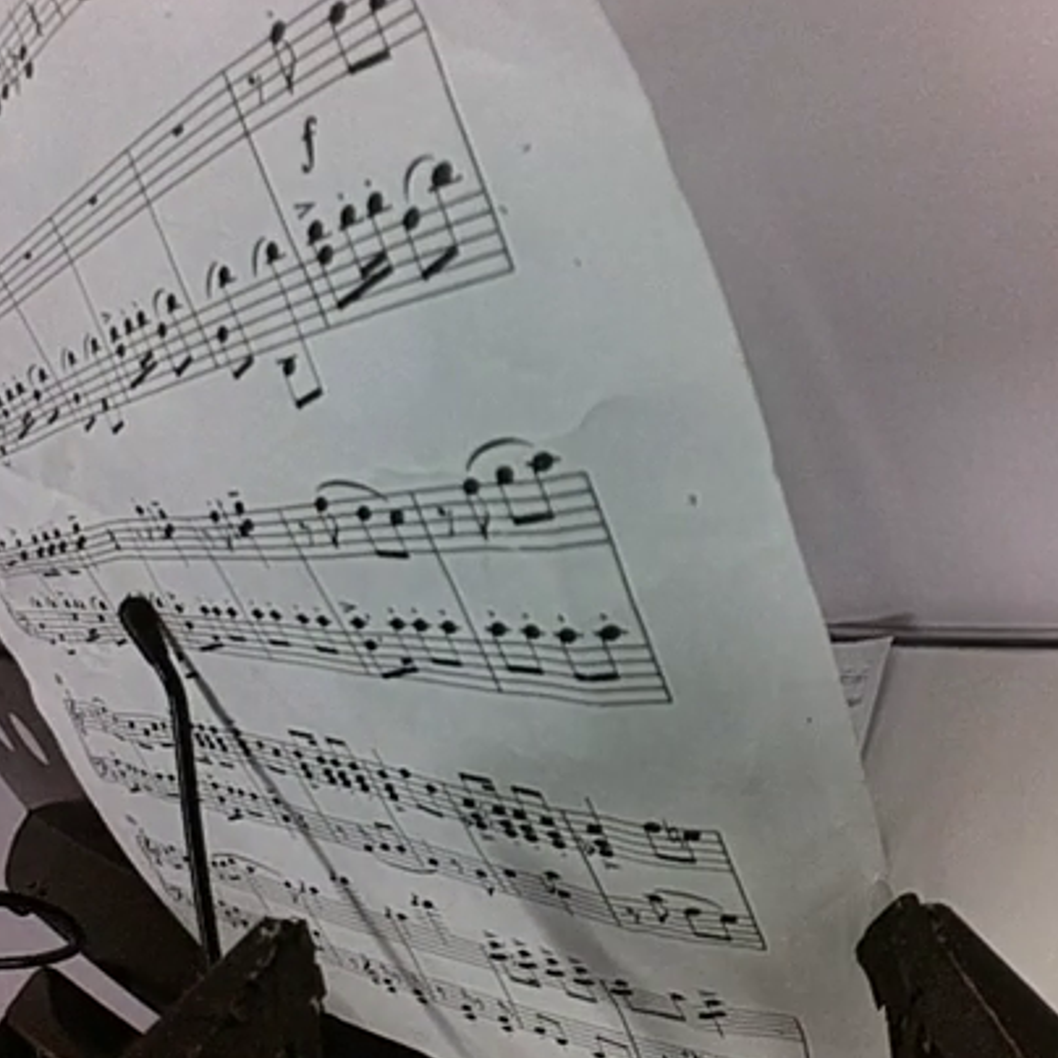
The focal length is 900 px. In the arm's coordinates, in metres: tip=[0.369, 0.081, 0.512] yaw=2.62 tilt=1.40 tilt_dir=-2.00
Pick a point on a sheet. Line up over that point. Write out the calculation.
Sheet: at (242, 234)
Where the gripper would land: (722, 1045)
Offset right in the picture ≈ 0.003 m
Offset up in the picture ≈ 0.042 m
Picture right, in the arm's axes = (cos(yaw), sin(yaw)) = (cos(2.62), sin(2.62)) = (-0.867, 0.498)
Picture up, in the arm's axes = (-sin(yaw), cos(yaw)) = (-0.498, -0.867)
Move = offset right × picture right + offset up × picture up = 0.003 × (-0.867, 0.498) + 0.042 × (-0.498, -0.867) = (-0.024, -0.035) m
Goal = tip + move = (0.369, 0.081) + (-0.024, -0.035) = (0.345, 0.046) m
Distance to move = √((-0.024)² + (-0.035)²) = 0.042 m
Lined up to begin with (within 0.02 m)? 0.042 ≥ 0.02, so no
